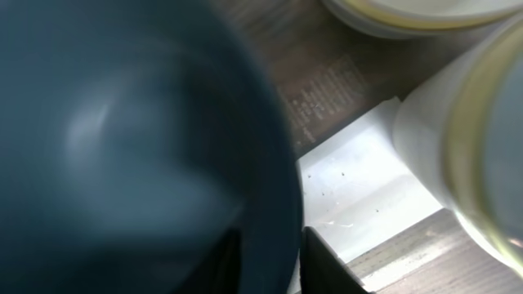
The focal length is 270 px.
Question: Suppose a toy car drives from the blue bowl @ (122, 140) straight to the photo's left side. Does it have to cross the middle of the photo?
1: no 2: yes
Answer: 1: no

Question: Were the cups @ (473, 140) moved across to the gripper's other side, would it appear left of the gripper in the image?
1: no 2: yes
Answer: 2: yes

